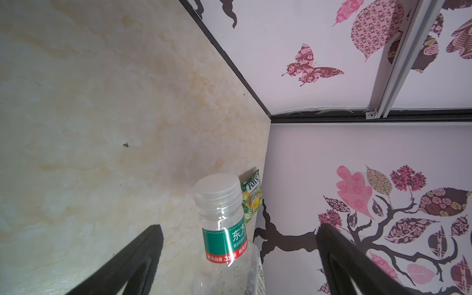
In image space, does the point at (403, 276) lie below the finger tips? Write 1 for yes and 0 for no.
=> 1
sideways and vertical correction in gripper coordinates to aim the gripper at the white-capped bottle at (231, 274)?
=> left by 0.2 inches, down by 2.3 inches
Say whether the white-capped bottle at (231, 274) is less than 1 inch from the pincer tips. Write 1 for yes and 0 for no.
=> 0
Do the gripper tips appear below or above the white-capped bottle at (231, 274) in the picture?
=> above
